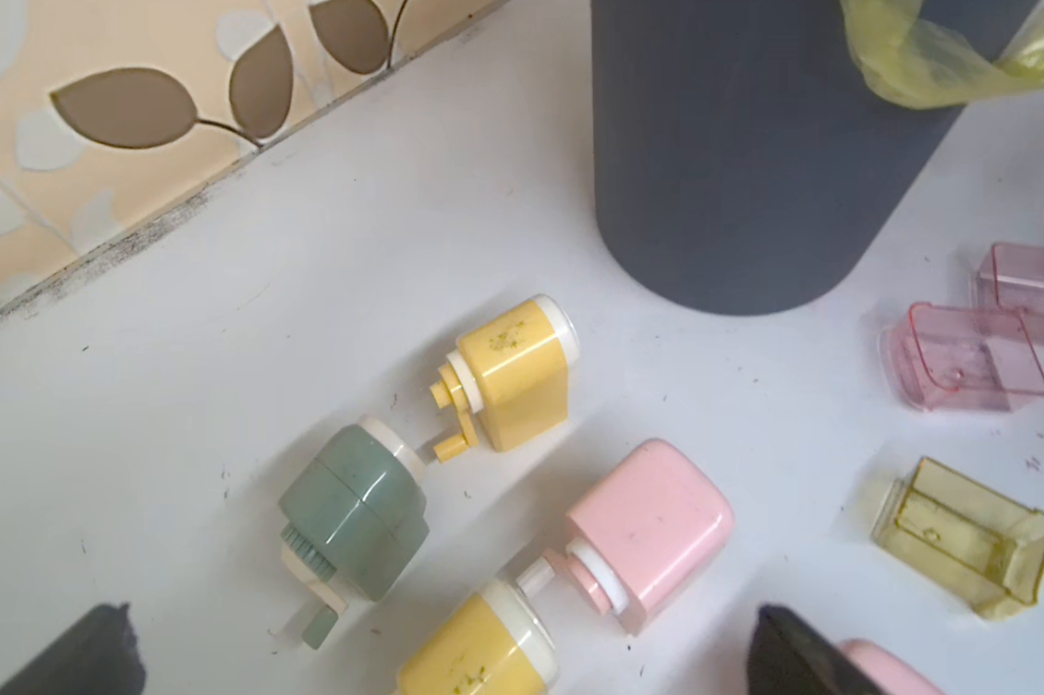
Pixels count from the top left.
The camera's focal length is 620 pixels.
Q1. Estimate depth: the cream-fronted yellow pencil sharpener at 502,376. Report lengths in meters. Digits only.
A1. 0.33

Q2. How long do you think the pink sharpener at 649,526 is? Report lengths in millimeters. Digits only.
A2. 76

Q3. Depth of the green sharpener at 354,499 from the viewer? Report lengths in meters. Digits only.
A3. 0.31

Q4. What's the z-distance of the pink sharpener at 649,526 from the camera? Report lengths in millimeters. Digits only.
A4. 280

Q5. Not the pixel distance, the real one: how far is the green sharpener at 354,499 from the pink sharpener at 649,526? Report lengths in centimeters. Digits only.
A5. 14

